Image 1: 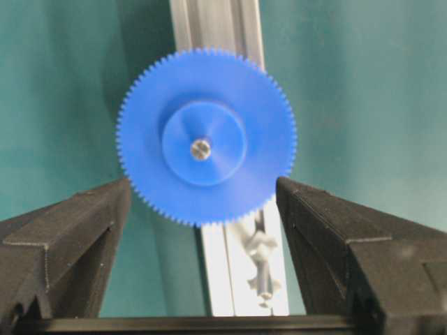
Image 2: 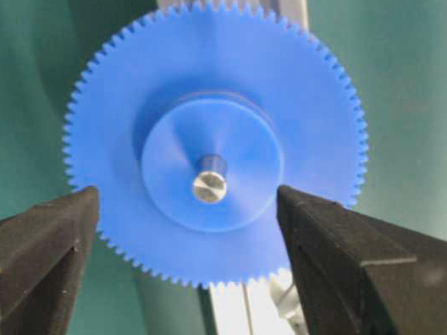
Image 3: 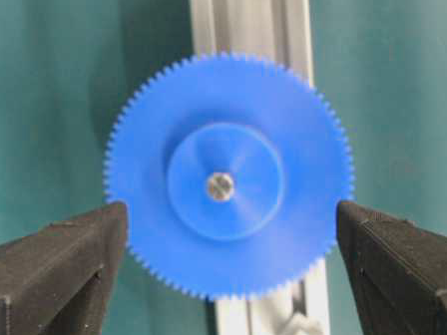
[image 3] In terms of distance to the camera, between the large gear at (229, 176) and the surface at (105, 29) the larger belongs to the surface at (105, 29).
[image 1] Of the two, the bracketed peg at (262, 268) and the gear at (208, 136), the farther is the bracketed peg.
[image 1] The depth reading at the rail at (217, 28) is 318 millimetres.
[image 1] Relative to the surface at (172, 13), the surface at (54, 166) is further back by 60 millimetres.
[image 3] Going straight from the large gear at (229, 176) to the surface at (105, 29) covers 133 millimetres.
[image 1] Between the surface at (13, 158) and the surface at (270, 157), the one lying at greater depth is the surface at (13, 158).
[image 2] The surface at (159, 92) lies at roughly 215 millimetres from the camera.
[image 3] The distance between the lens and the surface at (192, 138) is 311 millimetres.
